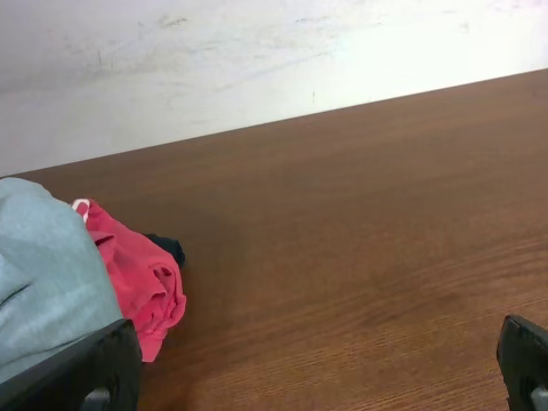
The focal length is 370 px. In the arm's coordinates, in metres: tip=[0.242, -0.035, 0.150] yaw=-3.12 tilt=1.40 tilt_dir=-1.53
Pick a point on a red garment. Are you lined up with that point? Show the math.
Red garment: at (144, 274)
Going straight down, the gripper lands: below the image
Error right in the image ≈ -0.138 m
Error up in the image ≈ 0.128 m
Image right, in the arm's axes = (cos(yaw), sin(yaw)) = (cos(-3.12), sin(-3.12)) = (-1.000, -0.022)
Image up, in the arm's axes = (-sin(yaw), cos(yaw)) = (0.022, -1.000)
Move = error right × image right + error up × image up = -0.138 × (-1.000, -0.022) + 0.128 × (0.022, -1.000) = (0.141, -0.125) m
New position = tip + move = (0.242, -0.035) + (0.141, -0.125) = (0.383, -0.160) m
Distance to move = √(0.141² + (-0.125)²) = 0.188 m
Lined up (within 0.02 m)? 0.188 ≥ 0.02, so no
